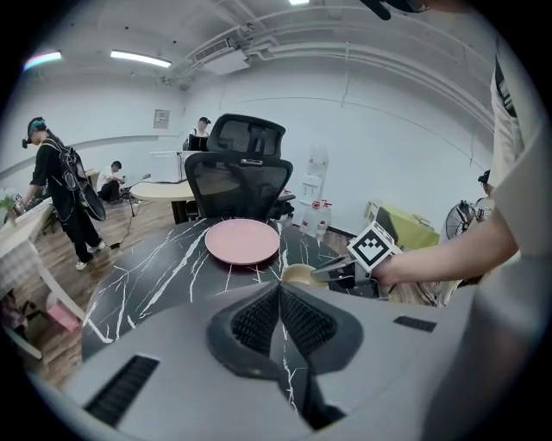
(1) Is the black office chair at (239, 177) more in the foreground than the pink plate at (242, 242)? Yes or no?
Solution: no
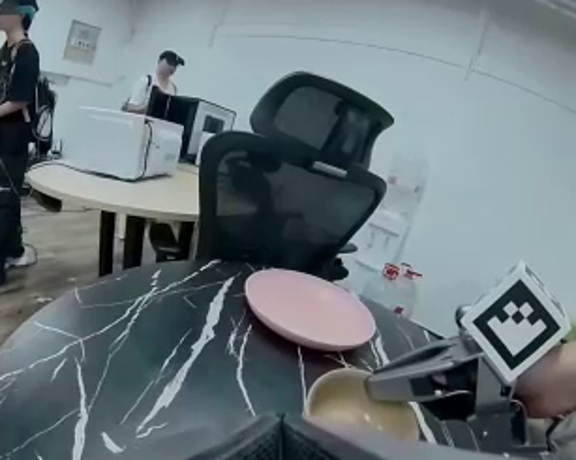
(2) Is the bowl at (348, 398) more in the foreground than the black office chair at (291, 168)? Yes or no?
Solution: yes
